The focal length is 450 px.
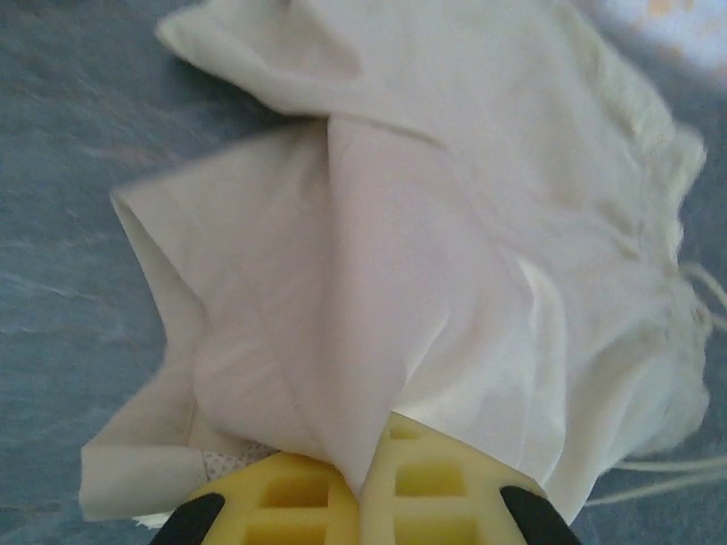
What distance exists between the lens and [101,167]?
24.4 centimetres

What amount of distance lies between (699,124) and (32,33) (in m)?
0.63

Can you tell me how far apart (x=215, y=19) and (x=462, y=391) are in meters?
0.26

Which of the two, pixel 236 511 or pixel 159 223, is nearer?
pixel 236 511

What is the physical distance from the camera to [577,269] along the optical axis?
31.1 cm

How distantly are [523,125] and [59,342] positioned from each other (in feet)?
1.10

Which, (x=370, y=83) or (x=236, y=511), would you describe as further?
(x=370, y=83)

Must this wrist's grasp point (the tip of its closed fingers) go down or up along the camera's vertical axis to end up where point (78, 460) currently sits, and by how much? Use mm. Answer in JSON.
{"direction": "down", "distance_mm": 53}

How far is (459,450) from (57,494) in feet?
0.69

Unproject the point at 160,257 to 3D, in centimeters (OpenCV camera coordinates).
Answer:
(-10.8, -0.9, 24.4)

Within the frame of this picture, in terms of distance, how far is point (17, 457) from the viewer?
19.9 centimetres

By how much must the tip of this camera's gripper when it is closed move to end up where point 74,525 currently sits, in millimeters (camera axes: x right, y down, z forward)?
(-130, 80, 108)

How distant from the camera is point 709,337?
0.41m

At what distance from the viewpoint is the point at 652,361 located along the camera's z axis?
0.957 feet

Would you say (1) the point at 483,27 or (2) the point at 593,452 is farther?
(1) the point at 483,27

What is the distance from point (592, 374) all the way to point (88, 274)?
299 millimetres

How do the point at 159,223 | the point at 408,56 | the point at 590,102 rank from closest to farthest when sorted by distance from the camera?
the point at 159,223, the point at 408,56, the point at 590,102

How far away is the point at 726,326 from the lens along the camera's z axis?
429 mm

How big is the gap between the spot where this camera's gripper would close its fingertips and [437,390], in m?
0.09

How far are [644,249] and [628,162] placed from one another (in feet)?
0.26

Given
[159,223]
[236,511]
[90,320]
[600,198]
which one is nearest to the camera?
[236,511]

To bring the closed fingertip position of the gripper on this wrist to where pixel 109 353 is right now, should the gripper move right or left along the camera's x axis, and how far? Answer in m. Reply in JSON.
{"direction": "left", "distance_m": 0.126}

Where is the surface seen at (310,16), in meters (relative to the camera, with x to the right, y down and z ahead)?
(-0.029, -0.155, 0.268)

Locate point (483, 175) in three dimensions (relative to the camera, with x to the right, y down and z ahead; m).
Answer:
(0.086, -0.067, 0.305)

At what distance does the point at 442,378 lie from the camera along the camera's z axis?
0.18 meters

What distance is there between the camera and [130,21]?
27.1cm

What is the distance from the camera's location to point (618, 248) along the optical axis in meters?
0.34
